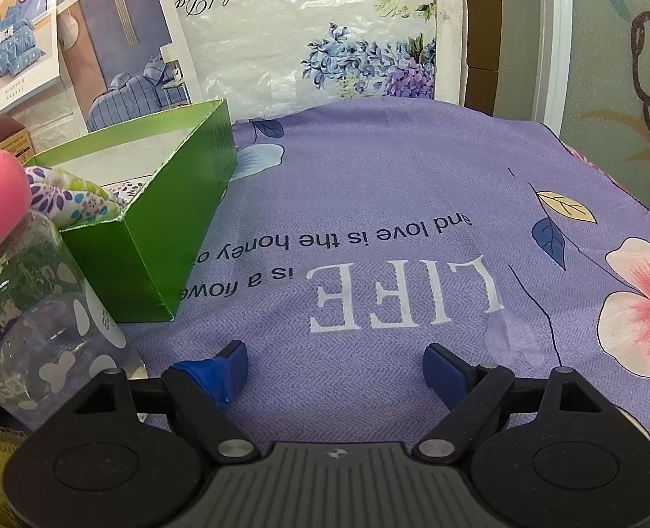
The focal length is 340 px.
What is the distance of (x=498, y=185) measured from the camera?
25.2cm

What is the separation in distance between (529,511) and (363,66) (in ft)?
1.373

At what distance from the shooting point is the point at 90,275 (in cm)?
15.4

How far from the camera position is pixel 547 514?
0.033m

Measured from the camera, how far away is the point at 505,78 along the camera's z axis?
1.144m

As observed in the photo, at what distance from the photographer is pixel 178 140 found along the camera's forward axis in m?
0.310

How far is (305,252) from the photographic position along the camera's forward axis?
0.670 feet

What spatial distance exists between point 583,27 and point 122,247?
61.2cm

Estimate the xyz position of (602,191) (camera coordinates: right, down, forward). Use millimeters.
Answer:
(264, -69, 241)

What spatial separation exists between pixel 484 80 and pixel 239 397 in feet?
4.855

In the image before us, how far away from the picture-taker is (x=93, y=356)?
10.6 cm

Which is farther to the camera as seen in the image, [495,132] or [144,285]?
[495,132]

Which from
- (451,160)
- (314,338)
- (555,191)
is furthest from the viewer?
(451,160)

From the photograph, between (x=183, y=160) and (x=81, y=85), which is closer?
(x=183, y=160)

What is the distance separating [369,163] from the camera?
0.289 meters

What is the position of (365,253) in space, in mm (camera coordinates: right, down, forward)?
(23, -6, 199)

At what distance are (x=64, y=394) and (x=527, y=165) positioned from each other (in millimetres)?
371

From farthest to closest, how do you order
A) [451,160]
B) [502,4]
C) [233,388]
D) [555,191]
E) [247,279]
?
[502,4] → [451,160] → [555,191] → [247,279] → [233,388]

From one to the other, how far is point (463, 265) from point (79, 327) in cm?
19.1

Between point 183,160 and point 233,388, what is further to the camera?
point 183,160

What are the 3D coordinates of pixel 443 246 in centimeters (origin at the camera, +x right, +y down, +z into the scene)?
(7.1, -1.1, 19.8)

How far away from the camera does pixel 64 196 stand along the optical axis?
0.409ft

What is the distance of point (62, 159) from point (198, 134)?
242 mm
